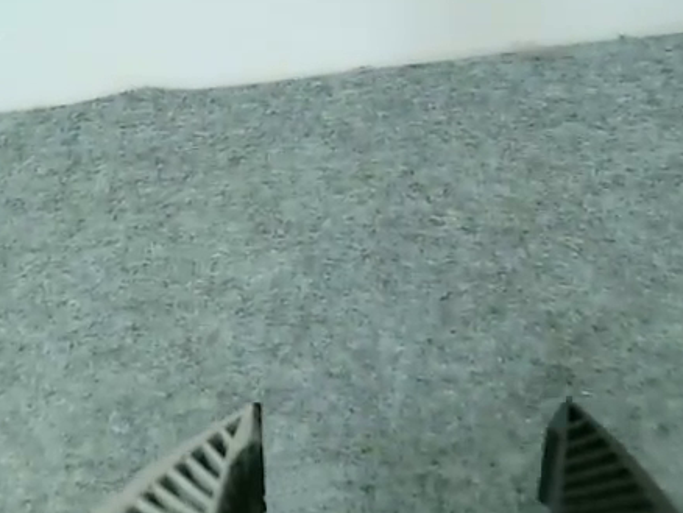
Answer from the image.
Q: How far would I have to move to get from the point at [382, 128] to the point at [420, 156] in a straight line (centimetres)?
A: 2.6
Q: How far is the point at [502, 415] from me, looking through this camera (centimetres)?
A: 23.2
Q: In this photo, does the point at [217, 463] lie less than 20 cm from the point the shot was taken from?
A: yes
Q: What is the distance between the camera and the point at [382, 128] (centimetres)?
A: 32.7
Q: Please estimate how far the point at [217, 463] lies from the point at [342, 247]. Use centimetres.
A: 18.5
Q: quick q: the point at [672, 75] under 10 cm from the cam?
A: no
